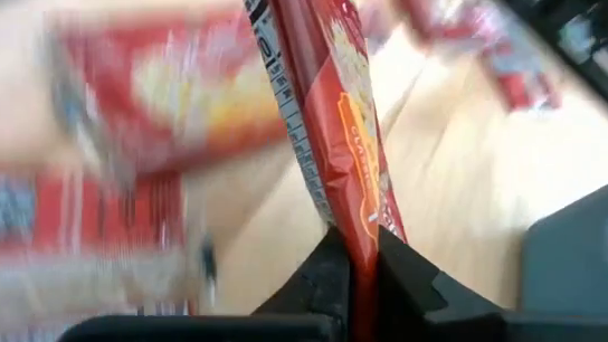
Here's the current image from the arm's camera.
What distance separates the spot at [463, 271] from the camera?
10.5 inches
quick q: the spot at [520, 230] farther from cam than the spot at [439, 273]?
yes
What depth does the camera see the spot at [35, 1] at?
8.4 inches
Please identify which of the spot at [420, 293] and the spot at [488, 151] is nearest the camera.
the spot at [420, 293]
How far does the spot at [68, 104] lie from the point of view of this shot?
7.5 inches
